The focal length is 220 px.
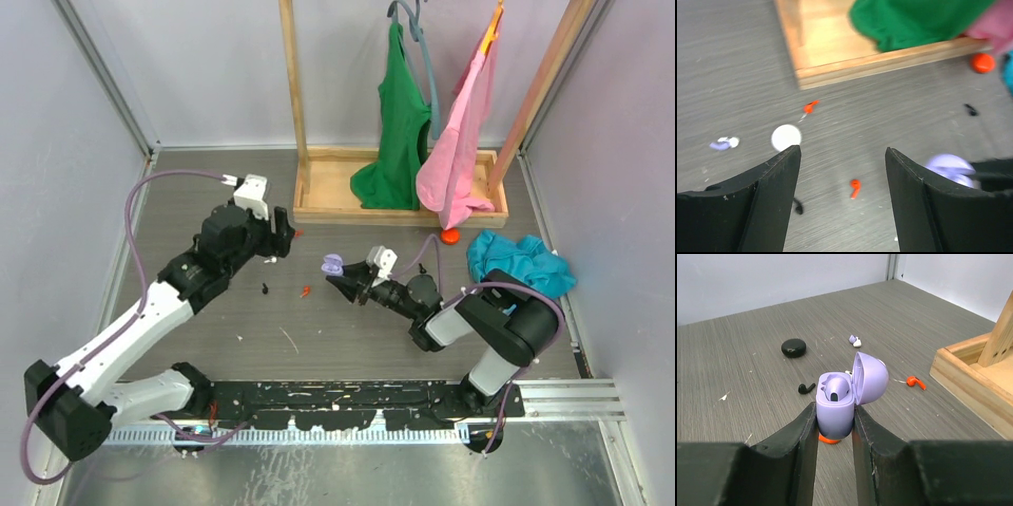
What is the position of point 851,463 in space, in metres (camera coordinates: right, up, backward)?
(0.008, -0.101, -0.264)

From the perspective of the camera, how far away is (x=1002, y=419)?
0.282 m

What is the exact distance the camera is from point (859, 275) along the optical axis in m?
0.745

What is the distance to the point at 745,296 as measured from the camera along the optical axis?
61.4cm

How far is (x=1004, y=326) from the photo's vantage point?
1.114 ft

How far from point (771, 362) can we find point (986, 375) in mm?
383

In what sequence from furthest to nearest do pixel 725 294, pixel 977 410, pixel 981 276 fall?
1. pixel 725 294
2. pixel 981 276
3. pixel 977 410

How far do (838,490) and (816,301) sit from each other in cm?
52.4

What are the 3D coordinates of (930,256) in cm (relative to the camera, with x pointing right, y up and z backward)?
(25.5, 36.6, -65.1)

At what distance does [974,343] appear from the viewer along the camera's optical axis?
0.363m

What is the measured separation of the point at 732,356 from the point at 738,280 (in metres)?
0.282

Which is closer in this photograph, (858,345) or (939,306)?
(858,345)

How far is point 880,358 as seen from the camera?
419 mm

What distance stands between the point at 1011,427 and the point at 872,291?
0.532 m

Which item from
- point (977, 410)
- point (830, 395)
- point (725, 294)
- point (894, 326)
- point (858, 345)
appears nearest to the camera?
point (830, 395)

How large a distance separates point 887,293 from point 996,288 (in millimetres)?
273

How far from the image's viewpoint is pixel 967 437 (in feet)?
0.951

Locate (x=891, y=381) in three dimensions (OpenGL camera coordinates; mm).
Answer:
(78, -3, -371)

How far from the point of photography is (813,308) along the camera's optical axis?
58.9 cm

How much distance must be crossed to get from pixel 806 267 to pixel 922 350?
0.440 m

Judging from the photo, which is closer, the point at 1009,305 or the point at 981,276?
the point at 1009,305

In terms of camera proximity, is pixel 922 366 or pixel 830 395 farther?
pixel 922 366

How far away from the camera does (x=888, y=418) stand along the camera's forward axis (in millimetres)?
313
